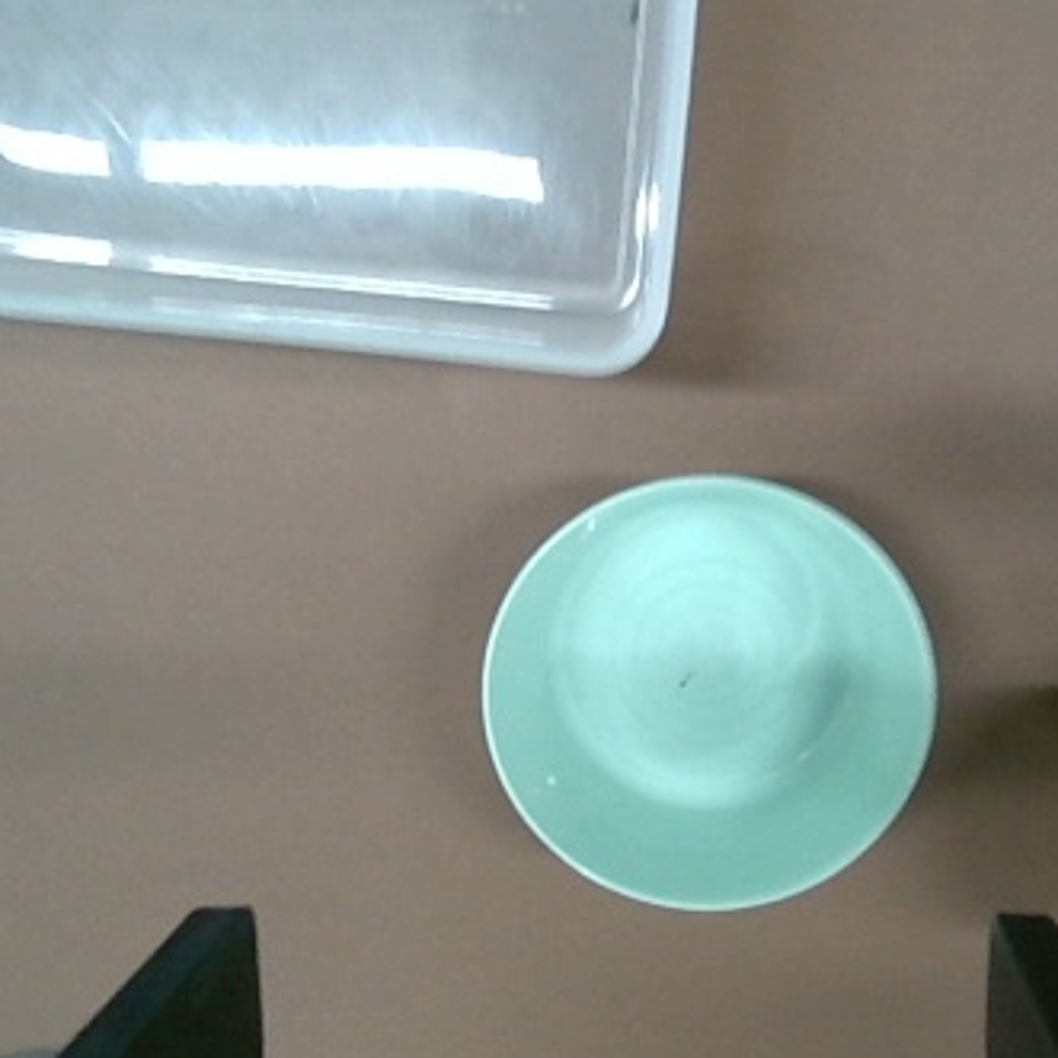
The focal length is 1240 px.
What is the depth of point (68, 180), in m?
0.347
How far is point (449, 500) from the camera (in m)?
0.364
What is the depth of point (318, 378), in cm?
35.7
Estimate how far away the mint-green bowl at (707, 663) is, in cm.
34.2
